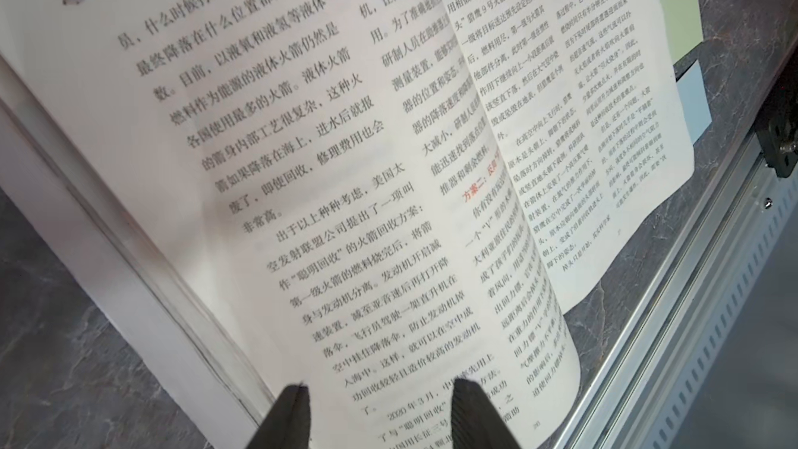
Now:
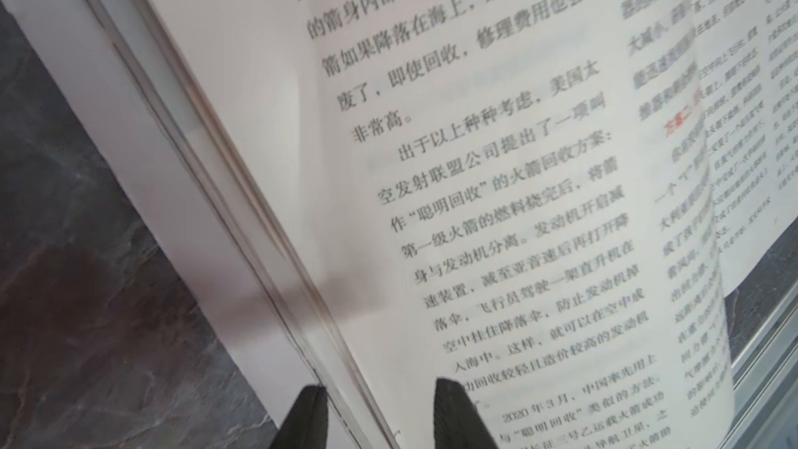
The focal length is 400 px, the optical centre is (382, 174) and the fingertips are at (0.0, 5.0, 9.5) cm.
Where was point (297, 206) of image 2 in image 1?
[210, 280]
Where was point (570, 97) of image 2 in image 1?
[388, 188]
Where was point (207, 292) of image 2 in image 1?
[149, 351]
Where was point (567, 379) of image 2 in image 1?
[429, 380]
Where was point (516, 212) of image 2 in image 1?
[366, 266]
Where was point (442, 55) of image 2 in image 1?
[296, 171]
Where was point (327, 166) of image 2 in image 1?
[228, 250]
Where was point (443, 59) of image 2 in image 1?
[297, 174]
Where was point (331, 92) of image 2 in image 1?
[224, 202]
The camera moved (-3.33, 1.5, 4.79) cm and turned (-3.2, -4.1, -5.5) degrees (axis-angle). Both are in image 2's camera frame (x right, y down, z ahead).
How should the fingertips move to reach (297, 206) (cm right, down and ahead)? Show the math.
Match in image 1: (210, 280)
Lens distortion: small
Corrected for the turn = (210, 280) rotated by (3.2, 4.1, 5.5) degrees = (237, 239)
Parallax in x = 237 - 297 = -60 px
Pixels from centre = 237 - 382 = -145 px
Depth = (focal length * move right - pixels from centre * move ahead) / parallax = (400 * (-3.33) - (-145) * 4.79) / (-60) = (-1332 - (-694.55)) / (-60) = -637.45 / (-60) = 10.6 cm
Right of the camera = (x - centre x) * depth / focal length = (297 - 382) * 10.6 / 400 = -2.3 cm
Down from the camera = (y - centre y) * depth / focal length = (206 - 174) * 10.6 / 400 = 0.8 cm
Offset = (right, down, depth) - fingertips = (-2.3, 0.8, 10.6) - (0.0, 5.0, 9.5) = (-2.3, -4.2, 1.1) cm
If I closed now, would that point be between the fingertips? no
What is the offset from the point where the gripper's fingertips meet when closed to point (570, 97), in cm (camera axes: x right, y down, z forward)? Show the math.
Match in image 1: (388, 188)
Lens distortion: small
Corrected for the turn = (388, 188) rotated by (3.2, 4.1, 5.5) degrees = (416, 168)
Parallax in x = 416 - 570 = -154 px
Pixels from centre = 416 - 382 = 34 px
Depth = (focal length * move right - pixels from centre * move ahead) / parallax = (400 * (-3.33) - 34 * 4.79) / (-154) = (-1332 - 162.86) / (-154) = -1494.86 / (-154) = 9.7 cm
Right of the camera: about 4.6 cm
Down from the camera: about -1.7 cm
Offset = (right, down, depth) - fingertips = (4.6, -1.7, 9.7) - (0.0, 5.0, 9.5) = (4.6, -6.7, 0.2) cm
If I closed now, would that point be between the fingertips? no
